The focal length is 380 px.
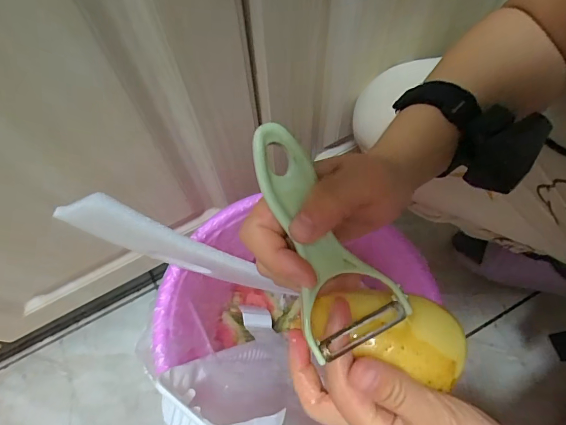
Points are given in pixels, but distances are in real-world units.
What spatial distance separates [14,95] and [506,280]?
663 millimetres

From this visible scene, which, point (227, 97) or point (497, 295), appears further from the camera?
point (497, 295)

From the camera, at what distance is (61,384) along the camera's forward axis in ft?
1.86

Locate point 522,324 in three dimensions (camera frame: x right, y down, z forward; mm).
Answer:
(356, 167, 585)

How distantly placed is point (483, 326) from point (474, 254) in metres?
0.11

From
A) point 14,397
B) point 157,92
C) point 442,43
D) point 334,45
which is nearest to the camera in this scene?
point 157,92

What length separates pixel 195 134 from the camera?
36.5cm

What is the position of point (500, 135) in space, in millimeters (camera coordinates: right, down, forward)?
(149, -53, 269)

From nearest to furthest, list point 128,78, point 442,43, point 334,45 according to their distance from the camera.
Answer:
point 128,78 < point 334,45 < point 442,43

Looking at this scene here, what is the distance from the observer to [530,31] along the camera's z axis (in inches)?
11.58

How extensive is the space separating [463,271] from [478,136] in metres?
0.41

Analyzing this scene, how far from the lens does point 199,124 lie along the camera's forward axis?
1.177ft

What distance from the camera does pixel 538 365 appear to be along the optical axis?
55.9 cm

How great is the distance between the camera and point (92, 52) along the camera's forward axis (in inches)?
9.25

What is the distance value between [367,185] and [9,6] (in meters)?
0.21

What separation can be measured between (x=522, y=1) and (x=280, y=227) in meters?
0.28

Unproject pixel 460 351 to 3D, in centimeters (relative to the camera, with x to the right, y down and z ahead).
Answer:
(9.7, 7.6, 21.4)

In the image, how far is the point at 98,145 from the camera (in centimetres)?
29.7

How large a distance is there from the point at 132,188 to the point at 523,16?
13.80 inches

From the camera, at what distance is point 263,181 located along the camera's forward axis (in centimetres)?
19.6

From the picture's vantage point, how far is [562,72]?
1.017ft

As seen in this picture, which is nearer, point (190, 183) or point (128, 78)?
point (128, 78)

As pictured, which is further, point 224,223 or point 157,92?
point 224,223
